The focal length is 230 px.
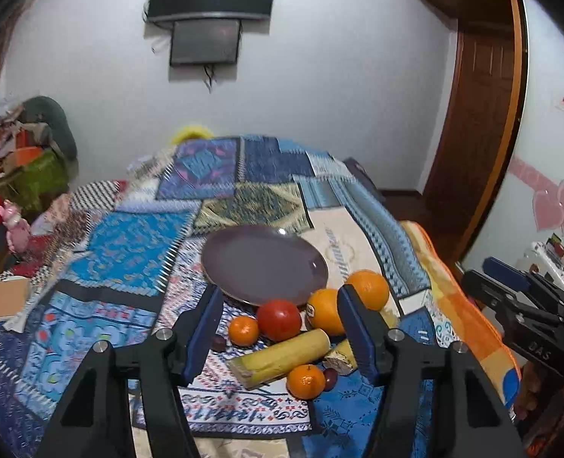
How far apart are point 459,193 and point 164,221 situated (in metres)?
2.13

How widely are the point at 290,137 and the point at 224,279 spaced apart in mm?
1377

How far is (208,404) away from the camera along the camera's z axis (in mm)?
159

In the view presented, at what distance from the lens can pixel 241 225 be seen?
0.41m

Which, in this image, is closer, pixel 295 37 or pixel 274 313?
pixel 274 313

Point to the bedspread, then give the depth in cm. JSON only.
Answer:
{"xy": [129, 246], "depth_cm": 34.2}

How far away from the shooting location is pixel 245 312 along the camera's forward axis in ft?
0.91

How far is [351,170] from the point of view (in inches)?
64.67

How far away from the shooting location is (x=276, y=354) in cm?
20.4

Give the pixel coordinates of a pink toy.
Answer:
(13, 227)

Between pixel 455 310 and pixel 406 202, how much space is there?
2005 mm

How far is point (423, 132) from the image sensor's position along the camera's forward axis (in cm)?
173.4

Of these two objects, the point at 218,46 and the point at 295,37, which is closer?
the point at 218,46

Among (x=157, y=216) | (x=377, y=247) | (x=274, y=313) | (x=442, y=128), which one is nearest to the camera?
(x=274, y=313)

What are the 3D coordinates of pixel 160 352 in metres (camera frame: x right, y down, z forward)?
(-0.041, 0.041, 0.062)

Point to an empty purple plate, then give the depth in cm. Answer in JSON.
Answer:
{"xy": [265, 265], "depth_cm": 35.9}

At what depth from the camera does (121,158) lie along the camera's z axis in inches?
47.75

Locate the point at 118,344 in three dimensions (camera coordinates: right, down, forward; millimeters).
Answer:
(-183, 130, 189)

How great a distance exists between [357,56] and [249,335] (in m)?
1.73

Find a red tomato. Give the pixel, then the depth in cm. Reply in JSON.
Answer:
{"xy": [279, 320], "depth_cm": 23.0}

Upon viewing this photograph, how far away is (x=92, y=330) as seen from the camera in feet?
0.63
